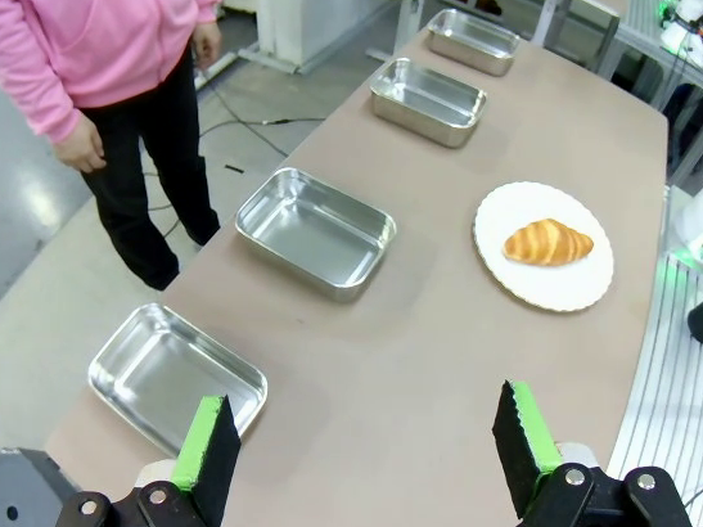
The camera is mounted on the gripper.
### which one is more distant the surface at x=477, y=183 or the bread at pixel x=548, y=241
I think the surface at x=477, y=183.

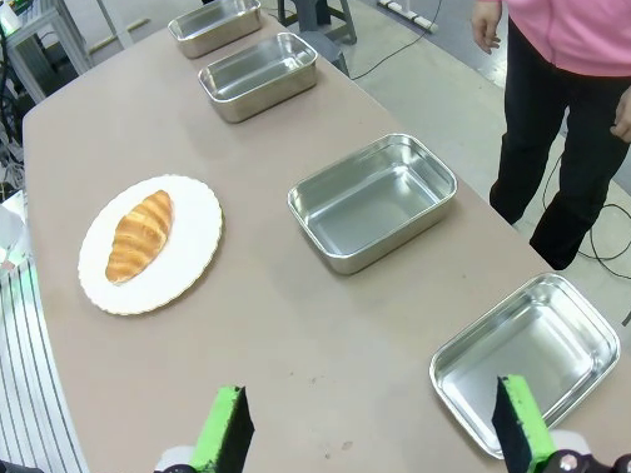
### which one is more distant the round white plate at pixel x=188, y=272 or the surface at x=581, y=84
I think the surface at x=581, y=84.

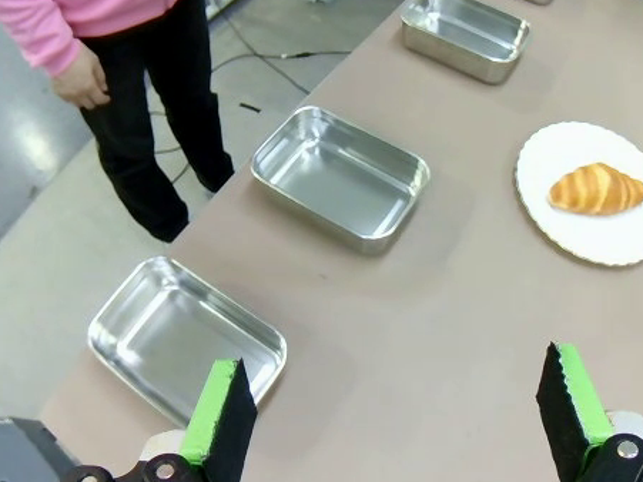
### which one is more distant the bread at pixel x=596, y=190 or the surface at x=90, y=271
I think the surface at x=90, y=271.

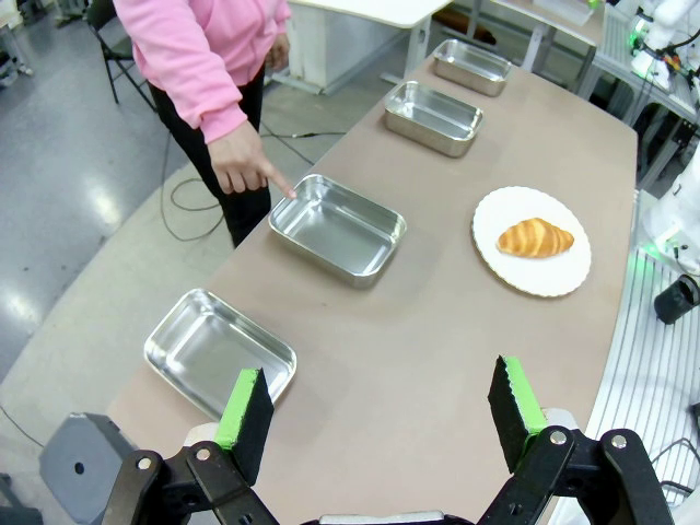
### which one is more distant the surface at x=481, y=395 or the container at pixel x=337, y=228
I think the container at pixel x=337, y=228.

